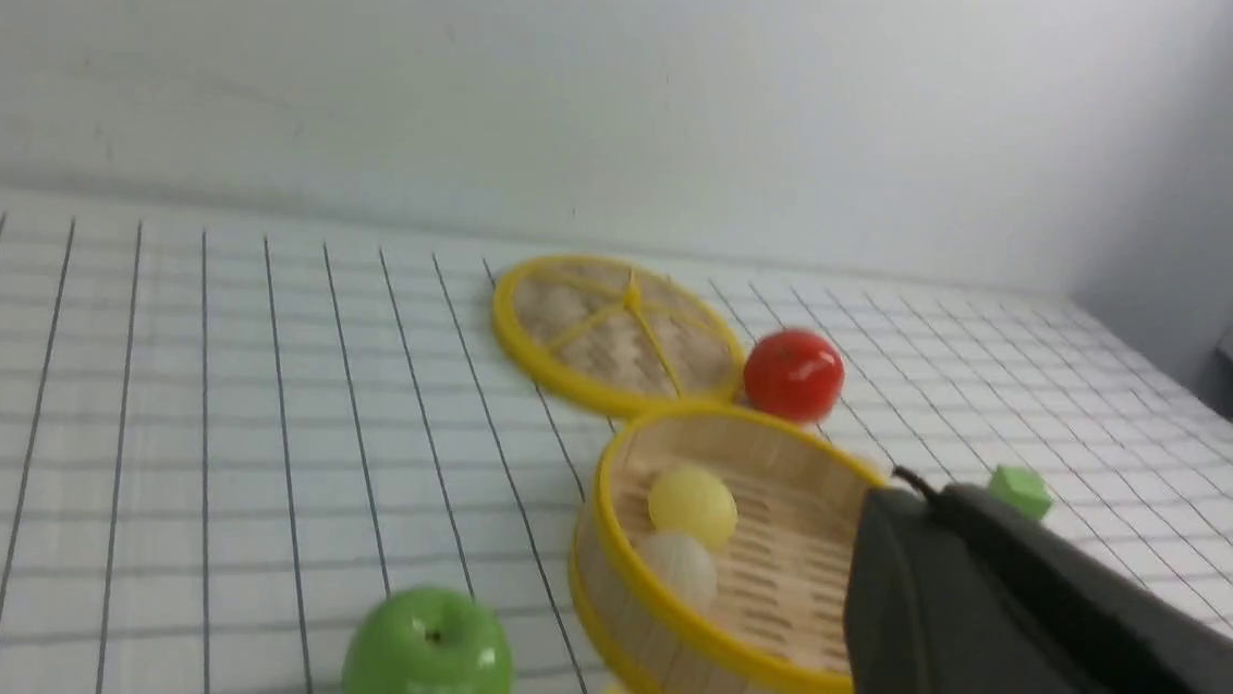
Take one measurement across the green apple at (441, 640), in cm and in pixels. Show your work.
True size ≈ 7.2 cm
Opposite edges: (351, 640), (505, 640)
Apparent size = 505 - 351 = 154 px
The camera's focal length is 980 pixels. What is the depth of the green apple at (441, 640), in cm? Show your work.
Distance = focal length * true size / apparent size = 980 * 7.2 / 154 = 45.8 cm
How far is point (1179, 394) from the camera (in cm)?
107.2
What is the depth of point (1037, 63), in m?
1.013
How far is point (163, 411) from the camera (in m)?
0.632
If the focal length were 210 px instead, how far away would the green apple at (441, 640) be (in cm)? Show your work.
Distance = focal length * true size / apparent size = 210 * 7.2 / 154 = 9.8 cm
